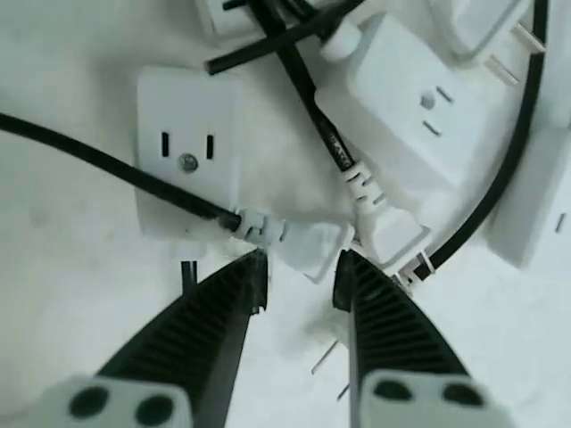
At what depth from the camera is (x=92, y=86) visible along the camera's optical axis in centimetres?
11.8

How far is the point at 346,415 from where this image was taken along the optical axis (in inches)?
6.76

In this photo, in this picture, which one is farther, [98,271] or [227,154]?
[98,271]

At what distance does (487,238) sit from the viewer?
0.155 m

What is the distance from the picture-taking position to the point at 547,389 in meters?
0.188

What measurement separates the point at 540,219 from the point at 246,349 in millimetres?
113

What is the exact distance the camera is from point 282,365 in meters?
0.159

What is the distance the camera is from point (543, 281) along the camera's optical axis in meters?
0.168

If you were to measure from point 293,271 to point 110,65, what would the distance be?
0.290 ft

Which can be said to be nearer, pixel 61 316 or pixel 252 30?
pixel 252 30

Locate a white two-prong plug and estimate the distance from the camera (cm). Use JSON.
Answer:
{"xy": [308, 243], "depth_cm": 12.5}

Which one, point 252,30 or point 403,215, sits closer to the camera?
point 252,30

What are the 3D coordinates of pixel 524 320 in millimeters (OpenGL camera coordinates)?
(98, -45, -172)

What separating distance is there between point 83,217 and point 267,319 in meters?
0.072

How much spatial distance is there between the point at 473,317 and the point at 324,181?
88mm

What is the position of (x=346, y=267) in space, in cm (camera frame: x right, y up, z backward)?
(1.5, -1.6, -11.9)

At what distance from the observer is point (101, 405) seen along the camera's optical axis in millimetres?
70

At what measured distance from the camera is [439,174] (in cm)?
11.7
